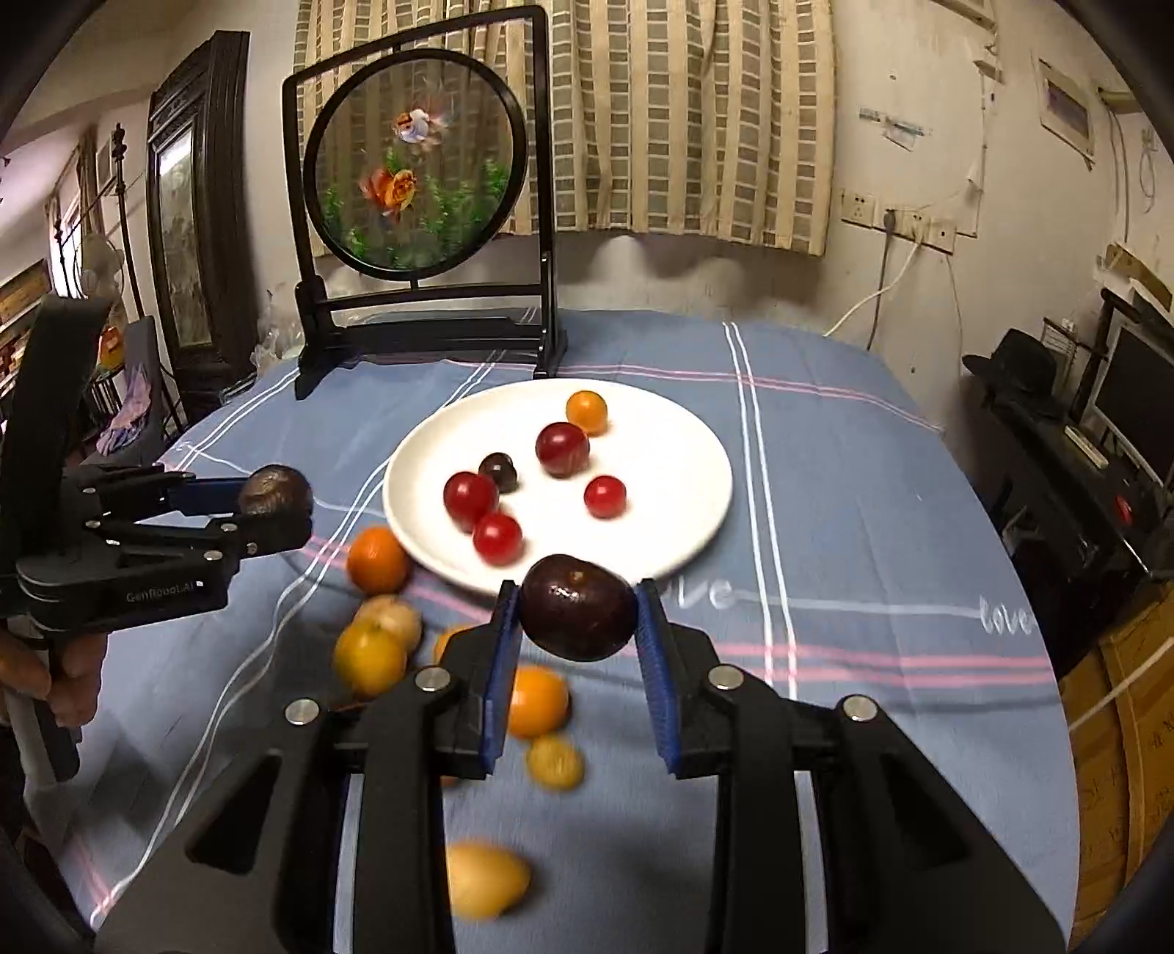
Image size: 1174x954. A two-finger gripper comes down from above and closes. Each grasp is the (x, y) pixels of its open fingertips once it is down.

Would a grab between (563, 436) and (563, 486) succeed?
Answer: Yes

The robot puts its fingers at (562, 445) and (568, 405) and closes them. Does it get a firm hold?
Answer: No

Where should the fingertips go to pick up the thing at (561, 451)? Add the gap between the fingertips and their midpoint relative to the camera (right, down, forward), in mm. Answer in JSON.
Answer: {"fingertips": [[519, 456], [610, 462]], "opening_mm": 73, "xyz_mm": [-14, -16, 353]}

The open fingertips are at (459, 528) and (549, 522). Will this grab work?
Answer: No

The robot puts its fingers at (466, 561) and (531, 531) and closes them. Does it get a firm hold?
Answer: Yes

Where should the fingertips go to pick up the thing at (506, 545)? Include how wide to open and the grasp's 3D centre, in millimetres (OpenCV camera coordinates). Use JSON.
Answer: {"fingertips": [[462, 558], [537, 536]], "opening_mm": 51, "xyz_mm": [-52, 44, 286]}

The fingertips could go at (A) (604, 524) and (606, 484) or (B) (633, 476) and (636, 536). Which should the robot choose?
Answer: A

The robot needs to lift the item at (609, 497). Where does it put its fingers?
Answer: [[560, 497], [652, 506]]

